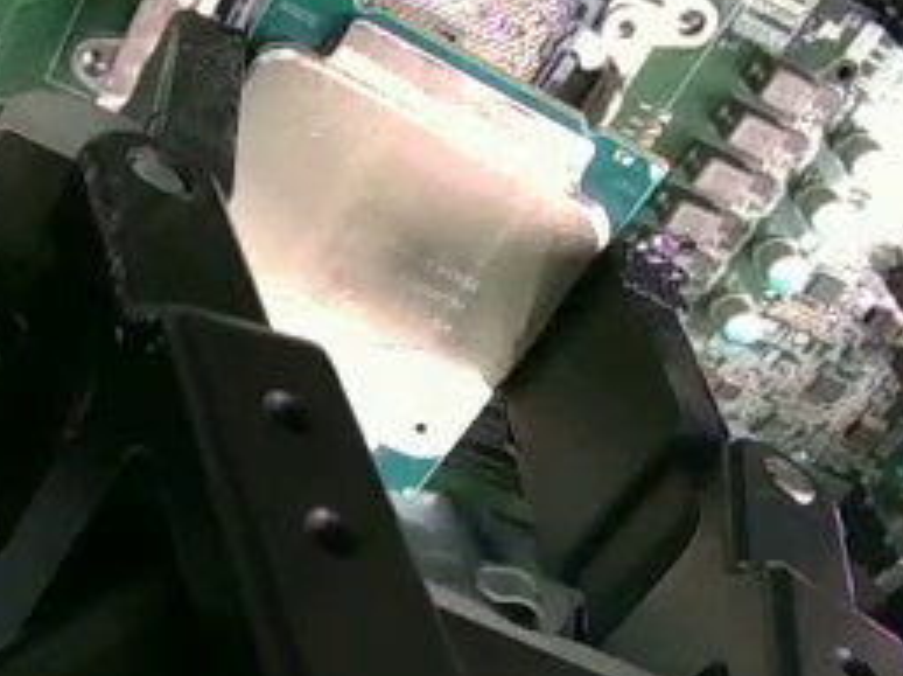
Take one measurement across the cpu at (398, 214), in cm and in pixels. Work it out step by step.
True size ≈ 4.3 cm
Edge pixels: (241, 90), (541, 327)
Size in pixels = √((541 - 241)² + (327 - 90)²) = 382 px
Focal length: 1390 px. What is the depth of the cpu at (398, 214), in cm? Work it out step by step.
Depth = focal length × true size / size in pixels = 1390 × 4.3 / 382 = 15.6 cm
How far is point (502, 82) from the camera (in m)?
0.148
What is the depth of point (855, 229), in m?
0.278
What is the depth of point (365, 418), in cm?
15.9
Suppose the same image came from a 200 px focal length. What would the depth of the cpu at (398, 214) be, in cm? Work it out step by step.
Depth = focal length × true size / size in pixels = 200 × 4.3 / 382 = 2.3 cm
